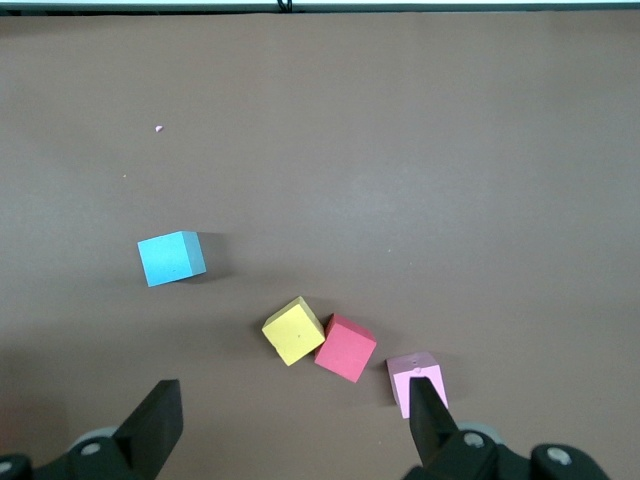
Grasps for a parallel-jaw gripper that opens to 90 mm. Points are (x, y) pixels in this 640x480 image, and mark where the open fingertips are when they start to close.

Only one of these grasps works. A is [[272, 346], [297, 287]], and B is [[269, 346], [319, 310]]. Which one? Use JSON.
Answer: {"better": "B", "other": "off_balance"}

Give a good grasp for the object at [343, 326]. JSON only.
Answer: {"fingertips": [[310, 360], [330, 310]]}

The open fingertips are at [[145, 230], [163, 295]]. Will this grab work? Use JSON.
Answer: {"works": true}

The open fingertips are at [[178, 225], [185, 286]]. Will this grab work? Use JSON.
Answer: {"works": true}

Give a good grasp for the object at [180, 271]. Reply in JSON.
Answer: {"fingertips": [[162, 288], [187, 226]]}

